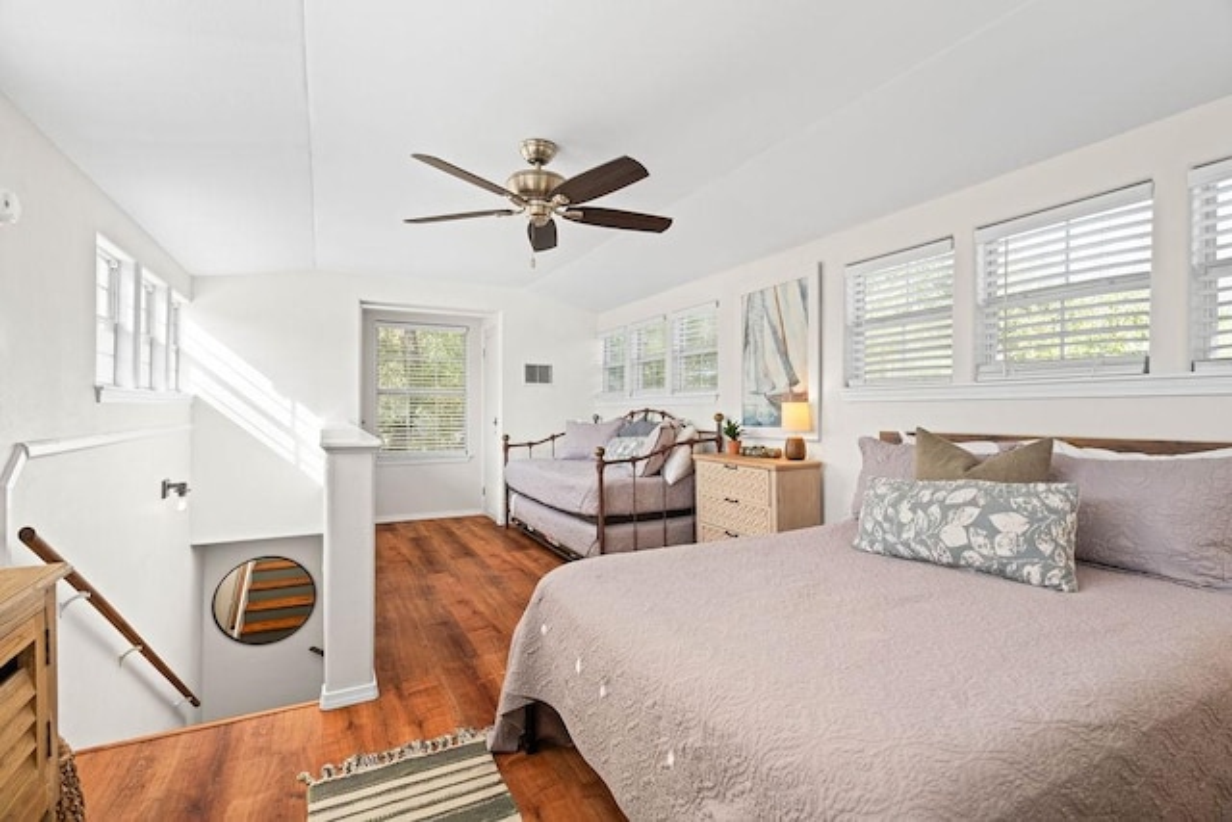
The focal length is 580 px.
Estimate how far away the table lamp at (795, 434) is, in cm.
354.3
